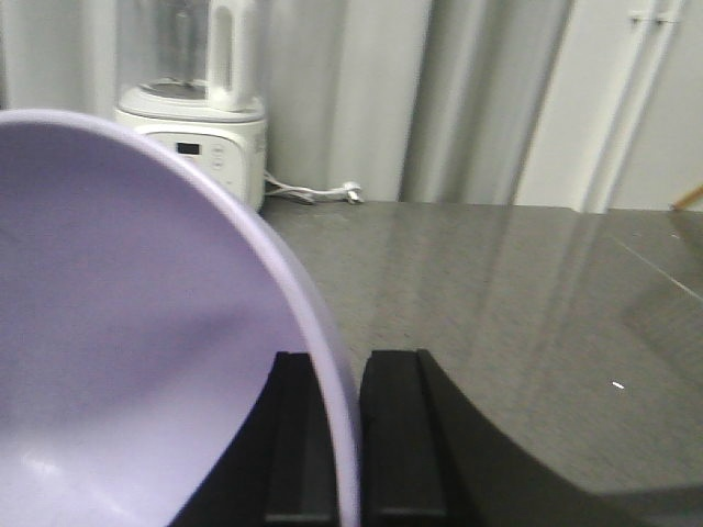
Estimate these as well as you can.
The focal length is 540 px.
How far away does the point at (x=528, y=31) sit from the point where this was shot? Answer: 0.914 m.
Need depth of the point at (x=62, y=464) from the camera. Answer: 0.159 m.
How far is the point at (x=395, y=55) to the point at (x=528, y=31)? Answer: 0.231 m.
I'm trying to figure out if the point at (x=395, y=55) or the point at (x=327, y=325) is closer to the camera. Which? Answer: The point at (x=327, y=325).
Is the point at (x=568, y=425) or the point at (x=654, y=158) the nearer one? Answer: The point at (x=568, y=425).
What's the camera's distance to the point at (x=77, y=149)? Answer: 0.117 m.
